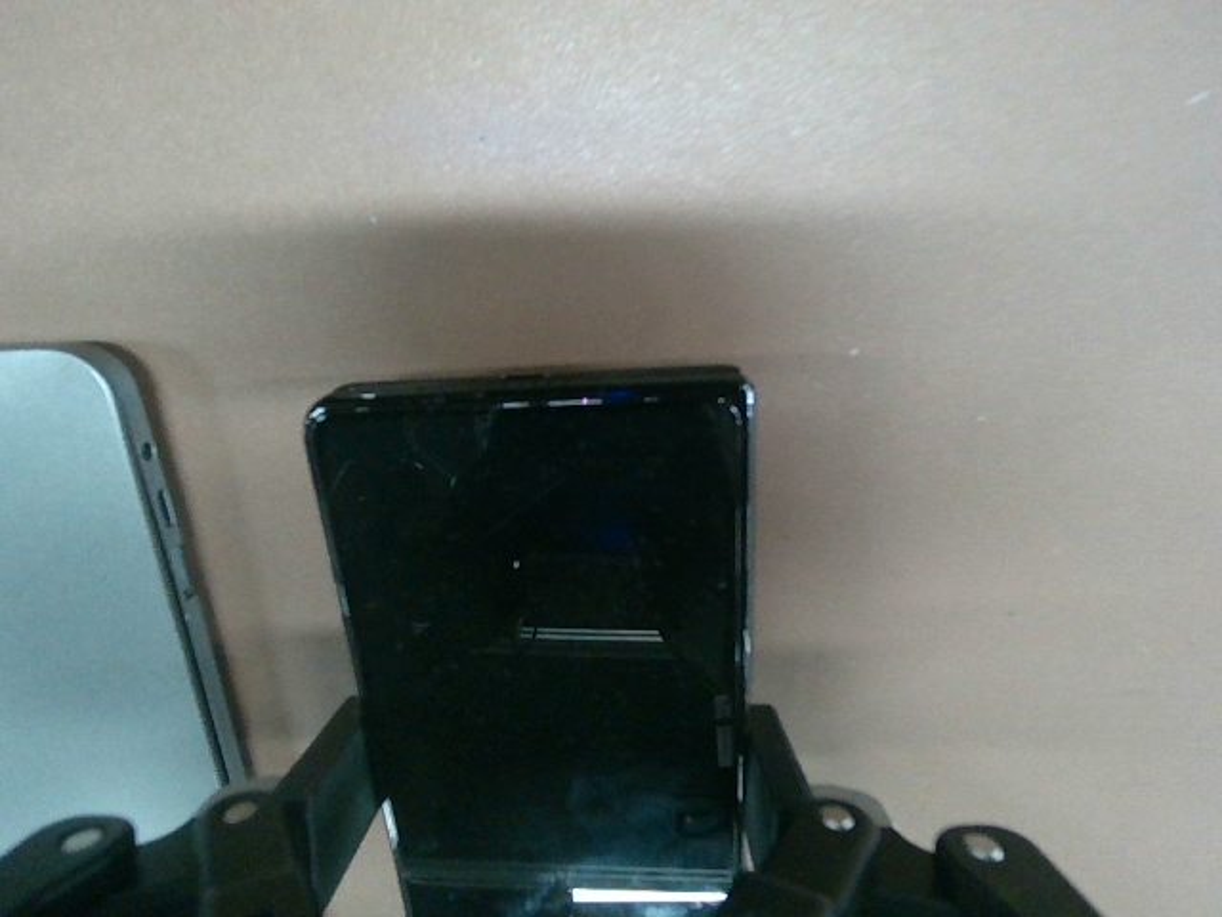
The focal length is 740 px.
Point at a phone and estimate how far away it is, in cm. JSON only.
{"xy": [541, 533], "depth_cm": 12.1}
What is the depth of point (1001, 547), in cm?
14.8
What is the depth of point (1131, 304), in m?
0.132
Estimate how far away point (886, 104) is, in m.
0.123
